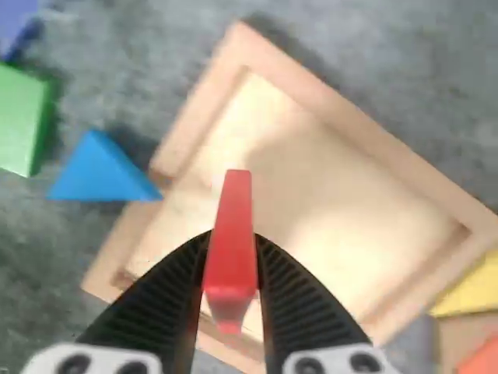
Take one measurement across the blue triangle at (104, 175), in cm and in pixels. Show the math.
Actual size ≈ 2.5 cm
Edge pixels: (104, 132), (104, 201)
Apparent size = 201 - 132 = 69 px
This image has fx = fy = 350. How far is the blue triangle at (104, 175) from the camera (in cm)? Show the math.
Depth = focal length * actual size / apparent size = 350 * 2.5 / 69 = 12.7 cm
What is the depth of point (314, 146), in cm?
12.8
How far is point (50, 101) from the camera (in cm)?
11.8
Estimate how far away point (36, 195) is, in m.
0.138
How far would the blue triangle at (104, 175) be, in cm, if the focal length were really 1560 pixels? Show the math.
Depth = focal length * actual size / apparent size = 1560 * 2.5 / 69 = 56.5 cm
